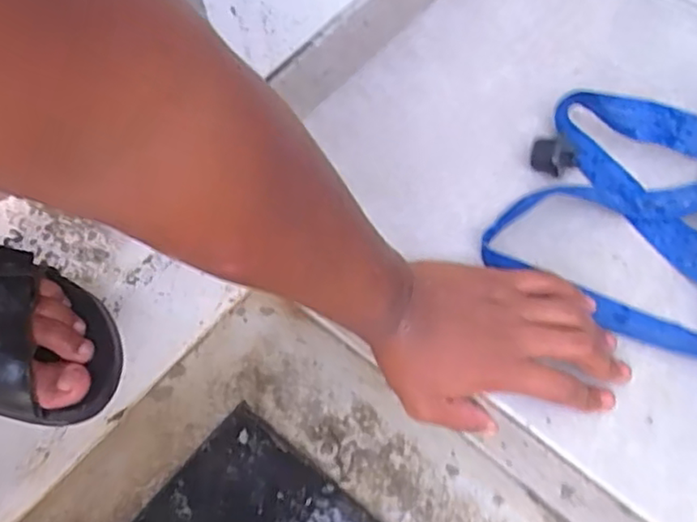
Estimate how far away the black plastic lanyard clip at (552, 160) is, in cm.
46.9
